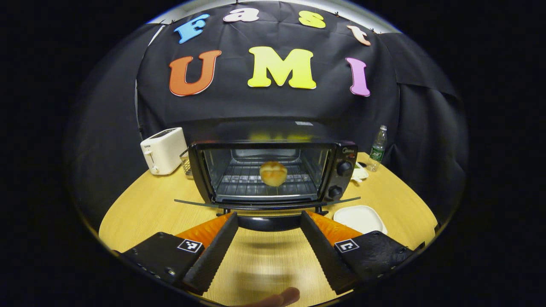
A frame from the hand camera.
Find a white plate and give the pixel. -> <359, 217>
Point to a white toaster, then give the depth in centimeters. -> <163, 145>, 35 centimeters
